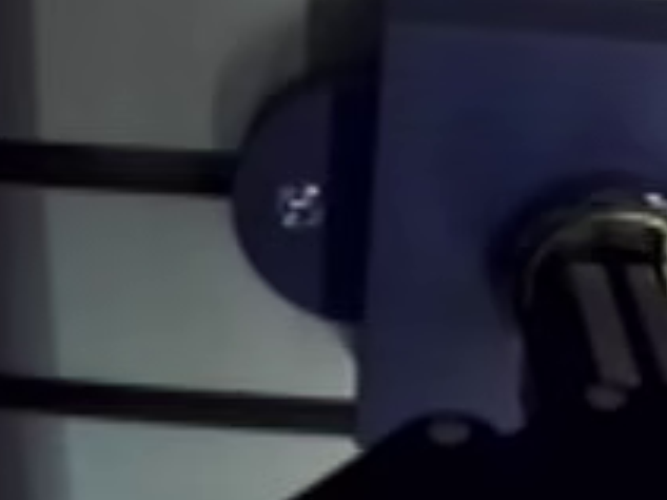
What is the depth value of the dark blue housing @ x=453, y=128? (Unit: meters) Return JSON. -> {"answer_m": 0.173}
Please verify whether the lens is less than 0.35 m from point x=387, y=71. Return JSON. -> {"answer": true}
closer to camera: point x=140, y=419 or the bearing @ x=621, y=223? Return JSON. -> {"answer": "bearing @ x=621, y=223"}
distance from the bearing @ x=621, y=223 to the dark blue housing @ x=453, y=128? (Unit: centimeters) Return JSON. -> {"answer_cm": 2.8}
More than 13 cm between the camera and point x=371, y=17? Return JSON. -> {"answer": true}
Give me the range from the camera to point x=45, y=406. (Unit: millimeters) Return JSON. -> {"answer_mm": 236}
